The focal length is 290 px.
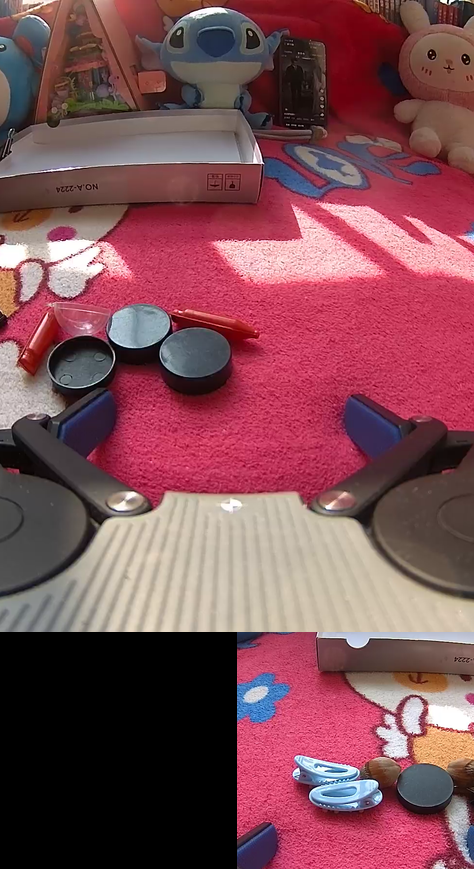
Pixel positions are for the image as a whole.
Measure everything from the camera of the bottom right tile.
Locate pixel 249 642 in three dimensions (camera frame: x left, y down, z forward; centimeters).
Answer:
(13.9, -13.8, 34.2)

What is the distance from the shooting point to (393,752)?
0.642 ft

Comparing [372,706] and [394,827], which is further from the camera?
[372,706]

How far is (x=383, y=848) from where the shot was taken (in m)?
0.144

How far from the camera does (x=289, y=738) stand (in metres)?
0.209

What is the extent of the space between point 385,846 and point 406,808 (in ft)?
0.090

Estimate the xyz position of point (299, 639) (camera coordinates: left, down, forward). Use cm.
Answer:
(7.0, -13.6, 33.8)

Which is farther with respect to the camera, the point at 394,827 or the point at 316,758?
the point at 316,758

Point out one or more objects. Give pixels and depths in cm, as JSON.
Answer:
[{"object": "smooth cardboard box", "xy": [454, 660], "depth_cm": 25.9}]

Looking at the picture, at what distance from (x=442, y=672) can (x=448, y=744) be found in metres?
0.103

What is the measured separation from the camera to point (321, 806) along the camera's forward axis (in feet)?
0.524

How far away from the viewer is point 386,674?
27.0 cm

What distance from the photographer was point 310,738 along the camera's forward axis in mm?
209

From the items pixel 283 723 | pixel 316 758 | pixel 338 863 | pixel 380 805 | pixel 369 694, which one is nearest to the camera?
pixel 338 863

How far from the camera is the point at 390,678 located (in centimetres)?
26.4

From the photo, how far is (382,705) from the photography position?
0.235m

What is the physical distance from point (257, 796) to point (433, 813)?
0.105 m

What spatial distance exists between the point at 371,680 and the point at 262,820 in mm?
162
